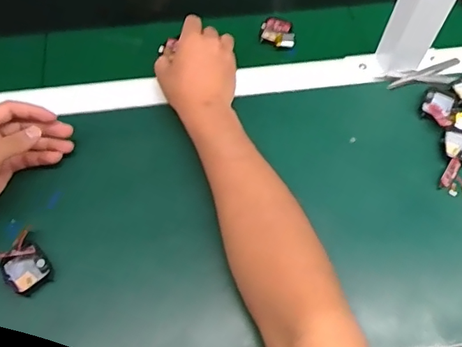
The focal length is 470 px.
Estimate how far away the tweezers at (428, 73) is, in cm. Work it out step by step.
Edges: (387, 86), (459, 60)
Physical size parallel to the image plane: about 9.4 cm
Apparent size = sqrt((459 - 387)^2 + (86 - 60)^2) = 77 px
Distance from the camera = focal length * physical size / apparent size = 470 * 9.4 / 77 = 57.4 cm
